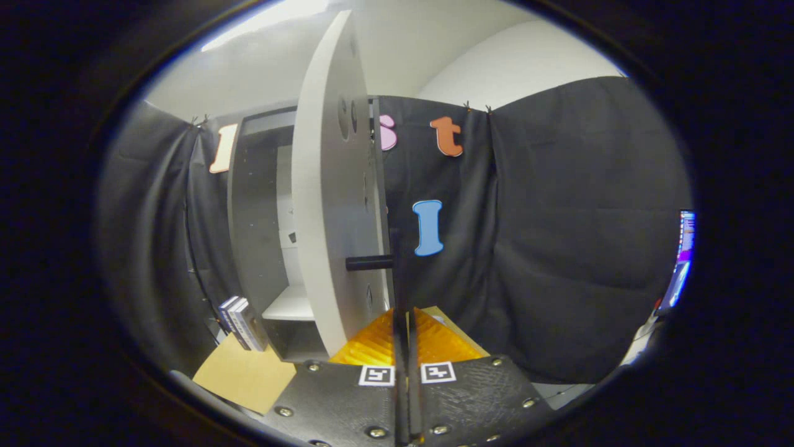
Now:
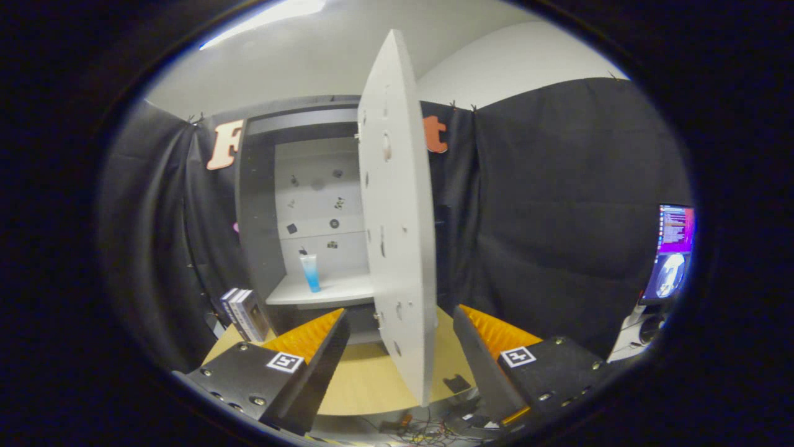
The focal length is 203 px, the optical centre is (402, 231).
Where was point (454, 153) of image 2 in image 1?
[470, 157]
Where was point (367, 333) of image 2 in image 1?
hidden
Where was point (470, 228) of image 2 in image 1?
[486, 236]
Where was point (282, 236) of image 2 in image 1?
[284, 245]
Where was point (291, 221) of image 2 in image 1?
[293, 230]
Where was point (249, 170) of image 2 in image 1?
[244, 173]
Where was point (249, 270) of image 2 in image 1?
[243, 281]
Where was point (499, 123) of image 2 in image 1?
[514, 125]
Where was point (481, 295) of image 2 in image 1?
[496, 307]
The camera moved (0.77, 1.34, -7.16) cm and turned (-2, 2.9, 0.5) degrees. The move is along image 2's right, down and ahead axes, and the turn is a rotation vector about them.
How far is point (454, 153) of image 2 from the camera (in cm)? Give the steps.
Same point in image 1: (470, 157)
Lens distortion: too large to triangulate
Estimated depth ≈ 105.6 cm
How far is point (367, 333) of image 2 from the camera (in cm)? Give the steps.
Same point in image 1: hidden, so can't triangulate
Estimated depth ≈ 61.0 cm
